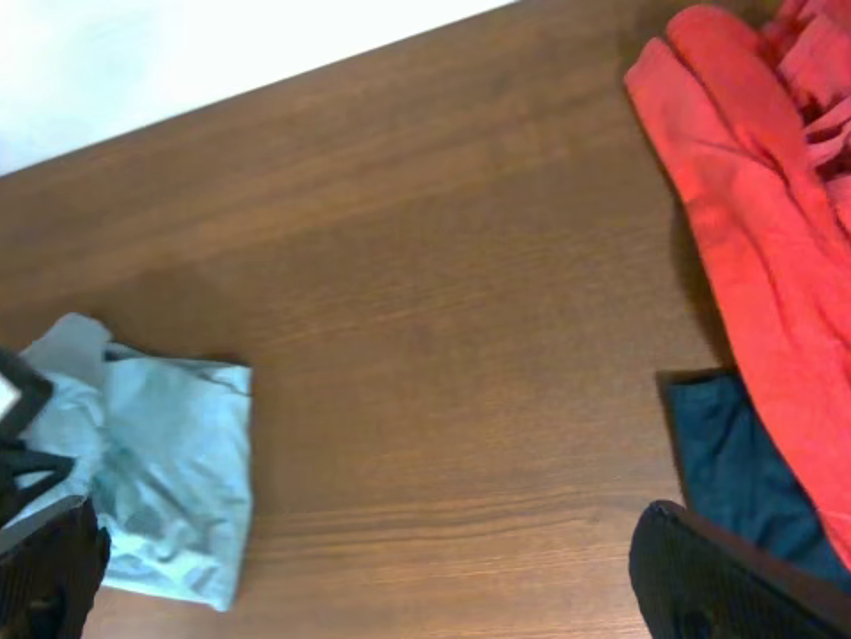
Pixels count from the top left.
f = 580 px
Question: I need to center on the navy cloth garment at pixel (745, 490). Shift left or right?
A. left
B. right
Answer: B.

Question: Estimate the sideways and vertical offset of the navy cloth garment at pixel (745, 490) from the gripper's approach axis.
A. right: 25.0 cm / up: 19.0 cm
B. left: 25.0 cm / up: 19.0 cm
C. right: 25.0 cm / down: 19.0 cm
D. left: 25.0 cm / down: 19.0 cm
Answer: C.

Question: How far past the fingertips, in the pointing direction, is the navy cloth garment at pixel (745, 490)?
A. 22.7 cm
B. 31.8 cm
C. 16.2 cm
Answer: A.

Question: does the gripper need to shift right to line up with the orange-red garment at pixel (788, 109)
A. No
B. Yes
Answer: B.

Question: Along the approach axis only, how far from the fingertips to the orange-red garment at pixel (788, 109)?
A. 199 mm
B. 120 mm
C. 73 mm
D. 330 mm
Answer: D.

